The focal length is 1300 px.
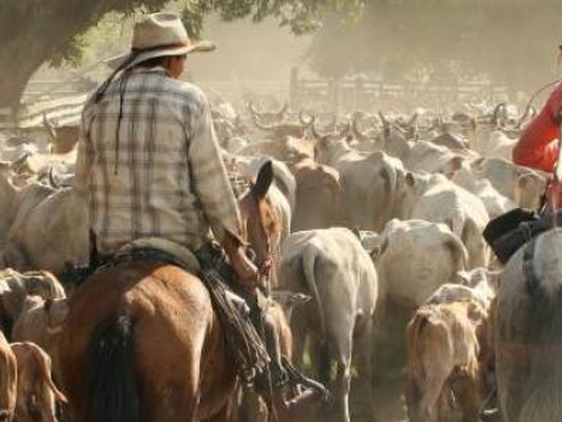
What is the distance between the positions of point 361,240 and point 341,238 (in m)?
1.63

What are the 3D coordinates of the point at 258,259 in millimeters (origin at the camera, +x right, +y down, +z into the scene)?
(-118, 255, 6787)

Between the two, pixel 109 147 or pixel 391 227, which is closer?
pixel 109 147

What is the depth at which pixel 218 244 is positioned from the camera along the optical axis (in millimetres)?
6068

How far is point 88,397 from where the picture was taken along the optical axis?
5195 mm

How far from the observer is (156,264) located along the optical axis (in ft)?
18.4

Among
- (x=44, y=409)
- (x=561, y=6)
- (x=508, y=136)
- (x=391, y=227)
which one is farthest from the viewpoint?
(x=561, y=6)

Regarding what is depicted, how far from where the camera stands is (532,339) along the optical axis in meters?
5.84

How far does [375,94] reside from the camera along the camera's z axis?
54.6 meters

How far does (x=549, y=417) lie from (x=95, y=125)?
2.37 meters

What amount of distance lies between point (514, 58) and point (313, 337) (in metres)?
41.9

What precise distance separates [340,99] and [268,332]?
4738cm

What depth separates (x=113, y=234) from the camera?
576cm

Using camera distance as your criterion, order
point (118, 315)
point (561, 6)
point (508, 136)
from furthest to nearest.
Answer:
point (561, 6)
point (508, 136)
point (118, 315)

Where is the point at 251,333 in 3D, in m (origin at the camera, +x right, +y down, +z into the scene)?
(-0.14, 0.56, 6.00)

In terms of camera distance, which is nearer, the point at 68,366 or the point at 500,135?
the point at 68,366

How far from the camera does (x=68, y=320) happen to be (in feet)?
17.7

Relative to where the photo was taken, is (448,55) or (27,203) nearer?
(27,203)

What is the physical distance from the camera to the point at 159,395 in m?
5.30

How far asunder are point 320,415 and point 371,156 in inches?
270

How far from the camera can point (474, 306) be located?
32.7 feet

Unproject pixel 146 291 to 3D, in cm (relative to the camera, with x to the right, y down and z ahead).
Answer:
(-55, 33, 534)

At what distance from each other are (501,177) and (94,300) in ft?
48.9
